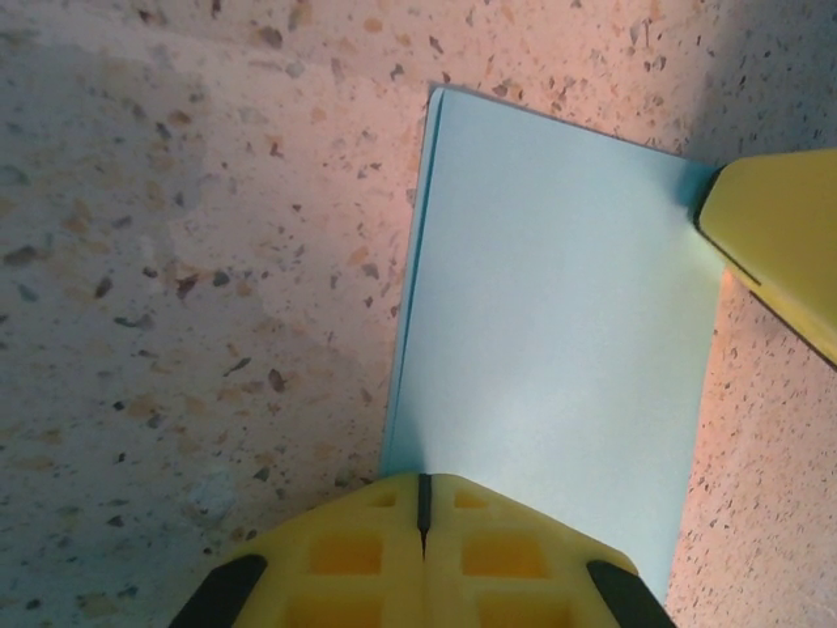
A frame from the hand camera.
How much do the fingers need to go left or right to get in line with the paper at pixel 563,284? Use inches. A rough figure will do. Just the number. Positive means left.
-1
